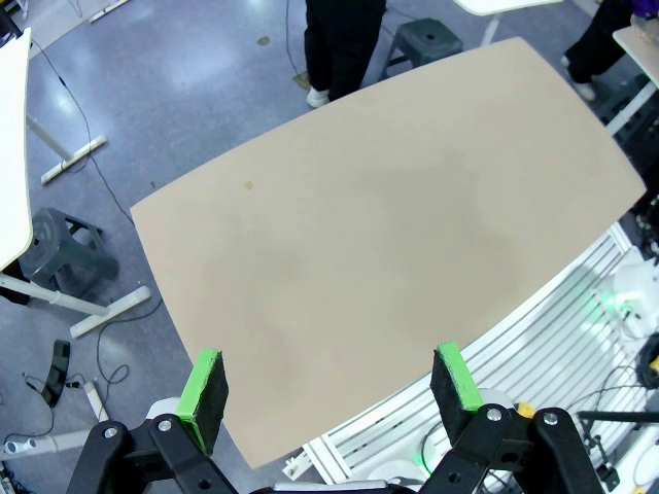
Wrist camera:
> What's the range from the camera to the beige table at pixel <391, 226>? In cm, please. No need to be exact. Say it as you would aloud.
Seventy-three centimetres
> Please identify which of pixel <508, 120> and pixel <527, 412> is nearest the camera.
Pixel <527, 412>
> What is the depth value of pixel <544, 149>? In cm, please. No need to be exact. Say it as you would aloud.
Seventy-nine centimetres
